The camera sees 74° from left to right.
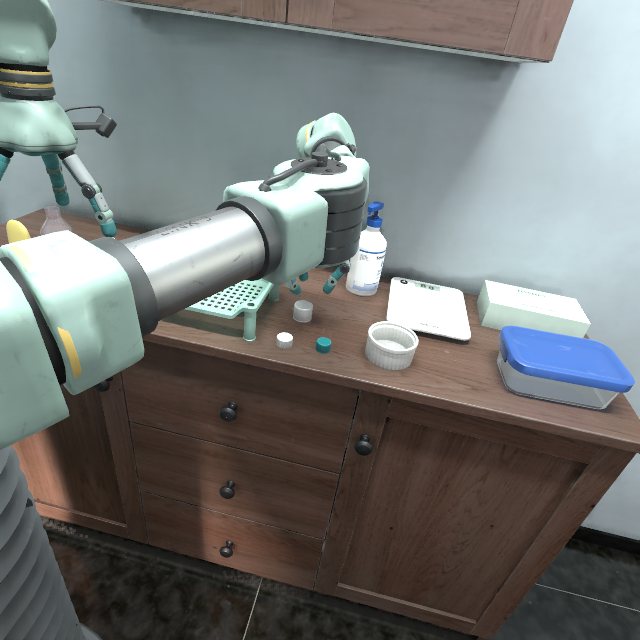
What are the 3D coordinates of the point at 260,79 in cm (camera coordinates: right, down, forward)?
(-12.6, -51.0, 90.4)

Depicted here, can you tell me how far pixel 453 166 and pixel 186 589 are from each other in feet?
4.110

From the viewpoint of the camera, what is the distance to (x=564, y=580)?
4.231 ft

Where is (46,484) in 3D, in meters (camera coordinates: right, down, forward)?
(-0.716, 0.430, 1.115)

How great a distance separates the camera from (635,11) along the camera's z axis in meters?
0.736

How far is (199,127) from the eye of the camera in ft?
3.214

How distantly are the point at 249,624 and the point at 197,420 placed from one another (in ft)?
2.045

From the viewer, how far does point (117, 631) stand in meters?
1.043

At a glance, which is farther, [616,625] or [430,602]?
[616,625]

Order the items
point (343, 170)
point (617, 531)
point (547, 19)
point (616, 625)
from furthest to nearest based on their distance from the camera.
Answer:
point (617, 531)
point (616, 625)
point (547, 19)
point (343, 170)

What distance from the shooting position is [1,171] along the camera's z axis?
51.6cm

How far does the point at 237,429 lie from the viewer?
2.792 feet

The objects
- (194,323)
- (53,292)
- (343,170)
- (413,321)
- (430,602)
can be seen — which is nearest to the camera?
(53,292)

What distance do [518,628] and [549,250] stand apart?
1.017 metres

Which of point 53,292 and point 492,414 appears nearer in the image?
point 53,292

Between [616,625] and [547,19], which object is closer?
[547,19]

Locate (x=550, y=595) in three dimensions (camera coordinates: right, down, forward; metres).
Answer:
(0.674, 0.806, 1.247)

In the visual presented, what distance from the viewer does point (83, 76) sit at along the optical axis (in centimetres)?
97.2

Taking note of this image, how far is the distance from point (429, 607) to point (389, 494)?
0.422 m

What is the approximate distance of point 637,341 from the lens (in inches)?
40.79

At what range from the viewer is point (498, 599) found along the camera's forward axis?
972mm

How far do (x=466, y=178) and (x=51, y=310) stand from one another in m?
0.895

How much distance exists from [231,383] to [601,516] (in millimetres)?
1300
